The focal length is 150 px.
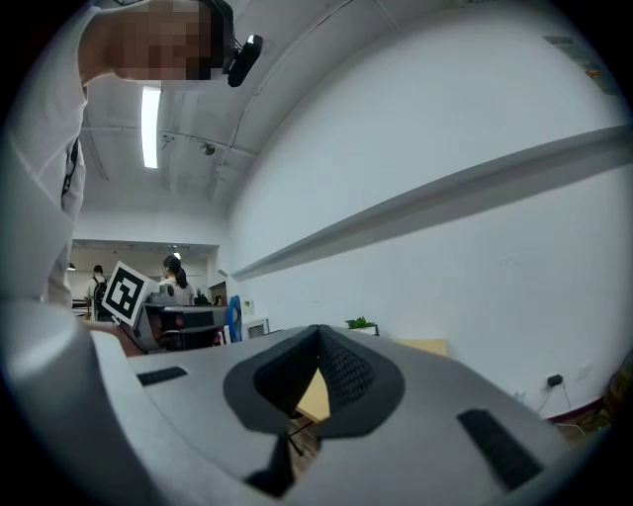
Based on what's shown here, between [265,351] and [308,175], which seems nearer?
[265,351]

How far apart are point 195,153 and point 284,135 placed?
1824 mm

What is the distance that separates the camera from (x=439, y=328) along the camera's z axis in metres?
0.61

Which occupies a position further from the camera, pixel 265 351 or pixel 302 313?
pixel 302 313

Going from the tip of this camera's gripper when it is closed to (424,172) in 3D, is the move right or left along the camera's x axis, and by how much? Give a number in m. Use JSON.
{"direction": "right", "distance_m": 0.519}

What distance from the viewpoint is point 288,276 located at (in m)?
1.61

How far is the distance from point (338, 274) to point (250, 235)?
153.8 centimetres

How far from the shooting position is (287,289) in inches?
63.67

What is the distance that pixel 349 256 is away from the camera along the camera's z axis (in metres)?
1.06

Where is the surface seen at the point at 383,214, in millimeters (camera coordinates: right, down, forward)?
(419, -237, 892)

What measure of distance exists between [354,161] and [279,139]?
1.46 meters

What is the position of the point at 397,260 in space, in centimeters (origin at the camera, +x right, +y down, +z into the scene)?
(47.0, 4.9, 81.9)

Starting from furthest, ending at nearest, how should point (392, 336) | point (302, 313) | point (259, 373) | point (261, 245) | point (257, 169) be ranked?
1. point (257, 169)
2. point (261, 245)
3. point (302, 313)
4. point (392, 336)
5. point (259, 373)

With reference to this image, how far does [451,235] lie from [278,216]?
56.34 inches

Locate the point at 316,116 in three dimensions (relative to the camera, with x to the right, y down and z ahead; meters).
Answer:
(-0.006, -1.356, 1.180)

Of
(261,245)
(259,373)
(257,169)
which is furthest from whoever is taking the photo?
(257,169)

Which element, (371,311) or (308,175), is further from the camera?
(308,175)

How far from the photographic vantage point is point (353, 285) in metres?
1.02

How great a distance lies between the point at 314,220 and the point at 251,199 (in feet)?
5.24

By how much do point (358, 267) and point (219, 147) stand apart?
2.94m

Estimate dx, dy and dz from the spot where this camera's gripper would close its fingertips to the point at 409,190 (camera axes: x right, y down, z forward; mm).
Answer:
(456, -355, 521)

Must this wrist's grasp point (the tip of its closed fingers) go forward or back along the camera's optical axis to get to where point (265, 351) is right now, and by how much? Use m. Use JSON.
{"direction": "back", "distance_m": 0.045}

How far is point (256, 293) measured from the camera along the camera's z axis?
2.25m

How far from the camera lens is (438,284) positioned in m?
0.64

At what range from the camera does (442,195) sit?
2.091 ft

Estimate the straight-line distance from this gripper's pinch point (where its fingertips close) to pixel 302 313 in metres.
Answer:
1.43

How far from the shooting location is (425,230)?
2.321ft
